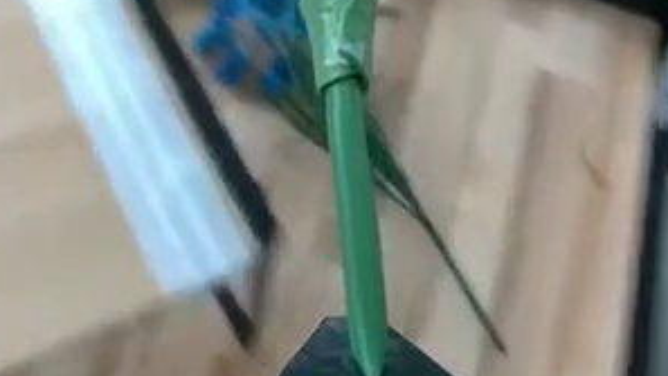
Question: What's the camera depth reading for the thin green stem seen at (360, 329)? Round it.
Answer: roughly 9 cm

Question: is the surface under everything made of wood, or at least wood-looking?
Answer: yes, it looks like wood

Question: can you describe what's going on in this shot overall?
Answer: a green gripper finger reaches down over a striped wooden surface, with a dark piece at the bottom edge. behind it lies a stem with small blue flowers, and a long white object with a dark edge is off to the left. the picture is pretty blurry.

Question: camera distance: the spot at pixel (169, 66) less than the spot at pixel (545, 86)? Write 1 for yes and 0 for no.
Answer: 1

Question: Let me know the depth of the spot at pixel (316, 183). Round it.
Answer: roughly 52 cm

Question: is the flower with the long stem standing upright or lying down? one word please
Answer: lying

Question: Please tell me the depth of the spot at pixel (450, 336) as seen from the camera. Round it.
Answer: roughly 48 cm

